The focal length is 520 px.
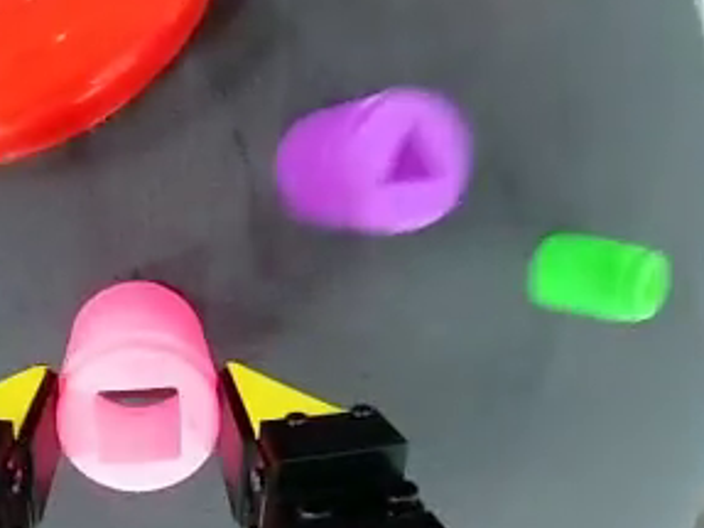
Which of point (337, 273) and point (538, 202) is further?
point (538, 202)

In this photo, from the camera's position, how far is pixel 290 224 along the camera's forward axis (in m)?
0.159

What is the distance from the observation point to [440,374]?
0.628 feet

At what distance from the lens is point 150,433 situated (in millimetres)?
101

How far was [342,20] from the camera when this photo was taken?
0.513 ft

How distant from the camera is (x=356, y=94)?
0.530ft

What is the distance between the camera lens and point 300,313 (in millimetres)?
165

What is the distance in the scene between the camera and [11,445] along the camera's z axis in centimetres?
6.8

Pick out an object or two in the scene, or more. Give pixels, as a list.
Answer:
- green cylinder (599,278)

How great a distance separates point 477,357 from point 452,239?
0.157ft

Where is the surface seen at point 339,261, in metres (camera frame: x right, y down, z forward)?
(-0.004, -0.001, 0.168)

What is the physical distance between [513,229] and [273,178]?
0.097 m

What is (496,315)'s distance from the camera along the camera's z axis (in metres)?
0.197

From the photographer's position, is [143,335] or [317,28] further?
[317,28]

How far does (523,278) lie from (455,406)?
54 mm

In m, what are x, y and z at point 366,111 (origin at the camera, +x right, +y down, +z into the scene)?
(0.004, -0.033, 0.112)

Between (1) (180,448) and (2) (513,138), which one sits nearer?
(1) (180,448)

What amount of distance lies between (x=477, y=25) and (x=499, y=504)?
0.202 meters
